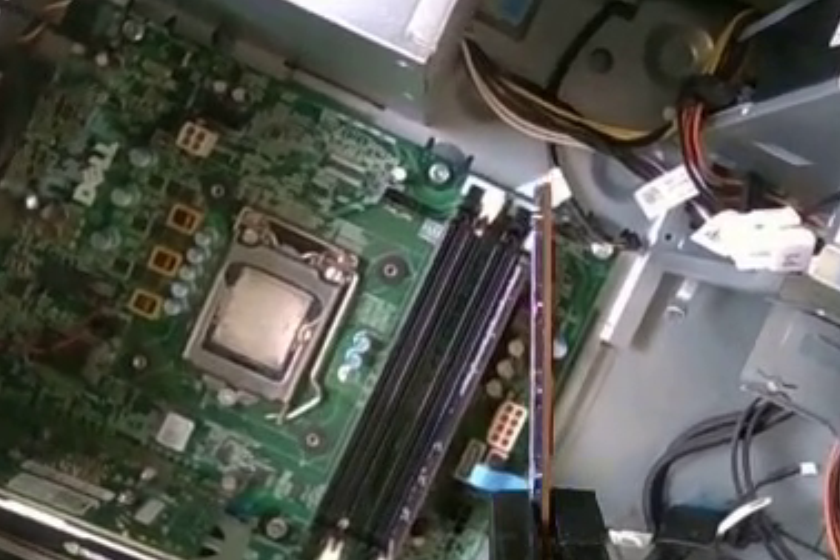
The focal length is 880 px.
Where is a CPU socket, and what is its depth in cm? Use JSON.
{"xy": [272, 310], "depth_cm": 34.7}
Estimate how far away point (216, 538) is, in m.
0.313
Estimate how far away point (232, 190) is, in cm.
34.8
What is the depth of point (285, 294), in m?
0.347
